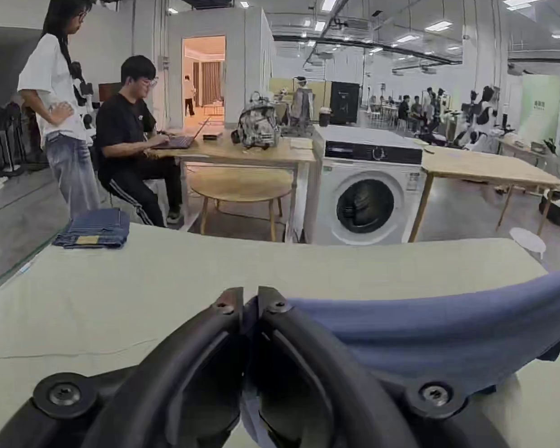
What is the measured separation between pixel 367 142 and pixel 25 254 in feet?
8.85

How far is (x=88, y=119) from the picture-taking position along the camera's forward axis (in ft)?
8.69

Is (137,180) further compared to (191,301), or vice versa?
(137,180)

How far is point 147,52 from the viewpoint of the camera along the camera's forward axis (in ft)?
14.09

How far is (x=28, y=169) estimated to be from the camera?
2814mm

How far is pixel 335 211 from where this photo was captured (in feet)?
4.84

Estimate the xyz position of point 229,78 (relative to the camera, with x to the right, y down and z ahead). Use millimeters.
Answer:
(-1156, -3444, 5337)

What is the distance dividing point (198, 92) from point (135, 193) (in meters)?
5.92

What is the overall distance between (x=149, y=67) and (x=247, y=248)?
4.055 feet

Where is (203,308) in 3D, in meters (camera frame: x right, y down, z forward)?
(-0.189, 0.223, 0.630)

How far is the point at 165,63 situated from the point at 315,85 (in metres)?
4.30

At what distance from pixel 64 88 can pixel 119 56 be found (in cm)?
512.9

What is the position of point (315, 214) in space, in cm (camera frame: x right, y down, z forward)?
(20.4, -5.3, 149.6)

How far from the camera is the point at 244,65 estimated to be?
5182 mm

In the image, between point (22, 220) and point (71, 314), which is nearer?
point (71, 314)

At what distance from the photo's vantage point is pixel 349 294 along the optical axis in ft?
2.39

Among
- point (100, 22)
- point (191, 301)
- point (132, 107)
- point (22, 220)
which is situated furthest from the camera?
point (100, 22)

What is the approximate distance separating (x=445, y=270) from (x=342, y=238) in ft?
2.57

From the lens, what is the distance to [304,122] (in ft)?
17.72

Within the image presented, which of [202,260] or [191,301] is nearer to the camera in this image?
[191,301]

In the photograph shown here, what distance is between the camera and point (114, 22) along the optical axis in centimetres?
359.1

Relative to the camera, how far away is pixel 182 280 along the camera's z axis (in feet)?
2.31

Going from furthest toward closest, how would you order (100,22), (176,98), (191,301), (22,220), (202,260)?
(176,98) > (100,22) > (22,220) > (202,260) > (191,301)
